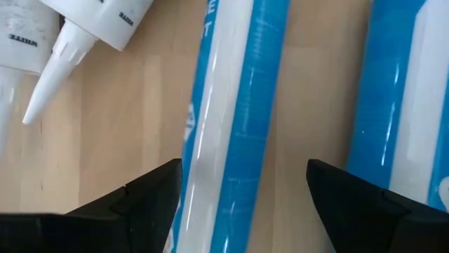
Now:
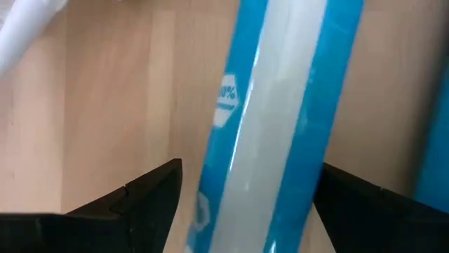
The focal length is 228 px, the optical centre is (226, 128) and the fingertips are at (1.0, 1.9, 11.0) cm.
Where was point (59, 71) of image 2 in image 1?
[77, 105]
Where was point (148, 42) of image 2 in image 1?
[142, 79]
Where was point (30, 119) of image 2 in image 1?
[55, 141]
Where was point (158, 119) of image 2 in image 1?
[151, 136]
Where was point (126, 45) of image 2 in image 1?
[126, 82]
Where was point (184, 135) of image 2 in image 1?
[169, 147]
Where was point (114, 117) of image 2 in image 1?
[118, 137]
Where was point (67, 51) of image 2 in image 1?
[82, 90]
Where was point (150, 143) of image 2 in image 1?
[145, 155]
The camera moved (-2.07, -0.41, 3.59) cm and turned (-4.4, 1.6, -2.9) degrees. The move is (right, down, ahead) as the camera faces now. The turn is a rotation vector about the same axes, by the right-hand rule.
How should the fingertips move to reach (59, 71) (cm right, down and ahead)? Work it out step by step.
Same point in image 1: (77, 105)
Lens distortion: small
With the camera's turn undone = (77, 105) rotated by (4.4, -1.6, 2.9) degrees = (68, 79)
Shift in x = 68 - 59 = 9 px, too small to triangulate
Estimated depth ≈ 12.1 cm
Right of the camera ≈ -9.0 cm
Down from the camera ≈ -3.1 cm
From the fingertips = (right, down, depth) - fingertips = (-9.0, -3.1, 12.1) - (1.0, 1.9, 11.0) = (-10.0, -5.0, 1.1) cm
Between the fingers? no
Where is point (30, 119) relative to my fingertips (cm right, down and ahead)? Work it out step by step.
Same point in image 1: (55, 141)
Lens distortion: small
With the camera's turn undone = (55, 141) rotated by (4.4, -1.6, 2.9) degrees = (45, 115)
Shift in x = 45 - 30 = 15 px
Pixels from centre = 45 - 226 = -181 px
Depth = (focal length · move right - pixels from centre · move ahead) / shift = (228 · (-2.07) - (-181) · 3.59) / 15 = (-471.96 - (-649.79)) / 15 = 177.83 / 15 = 11.9 cm
Right of the camera ≈ -10.4 cm
Down from the camera ≈ -0.5 cm
From the fingertips = (right, down, depth) - fingertips = (-10.4, -0.5, 11.9) - (1.0, 1.9, 11.0) = (-11.4, -2.4, 0.9) cm
Between the fingers? no
